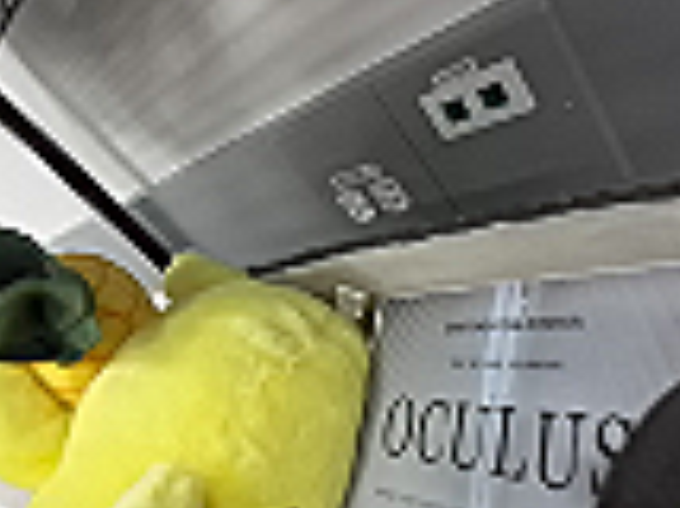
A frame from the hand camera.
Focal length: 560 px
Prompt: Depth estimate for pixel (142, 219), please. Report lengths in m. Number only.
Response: 0.737

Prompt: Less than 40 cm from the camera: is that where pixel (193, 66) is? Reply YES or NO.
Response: NO

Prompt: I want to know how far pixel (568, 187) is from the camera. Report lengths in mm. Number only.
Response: 347

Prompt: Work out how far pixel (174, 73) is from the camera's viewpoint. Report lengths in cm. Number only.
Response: 53.3

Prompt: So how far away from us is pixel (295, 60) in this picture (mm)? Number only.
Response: 439

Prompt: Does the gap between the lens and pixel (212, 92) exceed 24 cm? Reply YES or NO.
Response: YES

